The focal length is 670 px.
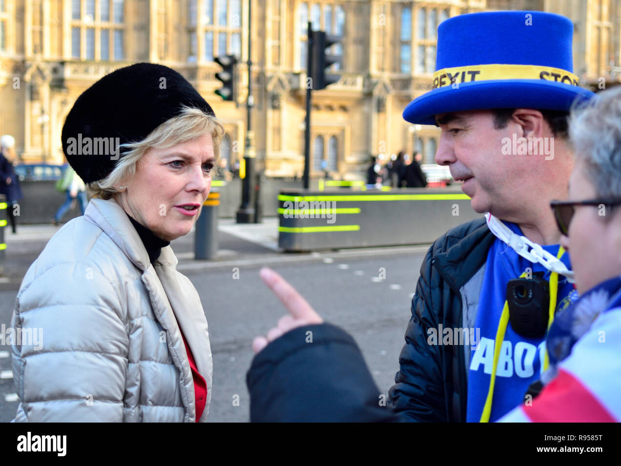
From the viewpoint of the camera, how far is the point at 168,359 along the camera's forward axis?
6.16 feet

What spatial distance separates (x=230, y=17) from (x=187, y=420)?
97.2 ft

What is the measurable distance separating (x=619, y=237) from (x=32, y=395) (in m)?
1.33

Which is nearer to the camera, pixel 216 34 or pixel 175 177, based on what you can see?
pixel 175 177

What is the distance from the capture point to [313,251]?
39.7 feet

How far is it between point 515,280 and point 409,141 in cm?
3152

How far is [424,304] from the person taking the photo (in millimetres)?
1931

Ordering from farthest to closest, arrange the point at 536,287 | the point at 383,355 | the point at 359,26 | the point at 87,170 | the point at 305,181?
the point at 359,26, the point at 305,181, the point at 383,355, the point at 87,170, the point at 536,287

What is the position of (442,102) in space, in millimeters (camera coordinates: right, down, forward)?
(366, -360, 1860)

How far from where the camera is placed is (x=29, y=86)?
90.1 ft

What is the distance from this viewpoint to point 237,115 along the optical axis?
30012 millimetres

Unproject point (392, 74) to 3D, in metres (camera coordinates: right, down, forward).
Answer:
(3.99, -7.65, 32.54)

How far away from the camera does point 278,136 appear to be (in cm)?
3031

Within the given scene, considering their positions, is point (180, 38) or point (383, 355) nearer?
point (383, 355)

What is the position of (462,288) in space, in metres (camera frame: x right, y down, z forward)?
(0.41, 0.15, 1.81)

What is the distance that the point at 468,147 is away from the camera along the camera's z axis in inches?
72.8

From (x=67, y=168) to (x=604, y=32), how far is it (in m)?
29.3

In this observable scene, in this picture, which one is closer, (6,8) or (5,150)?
(5,150)

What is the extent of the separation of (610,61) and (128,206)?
3797 centimetres

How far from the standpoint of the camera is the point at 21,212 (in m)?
15.4

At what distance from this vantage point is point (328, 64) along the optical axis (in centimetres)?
1133

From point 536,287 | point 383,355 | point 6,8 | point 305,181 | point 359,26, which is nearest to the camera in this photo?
point 536,287

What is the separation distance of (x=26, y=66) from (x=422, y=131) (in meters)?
18.1
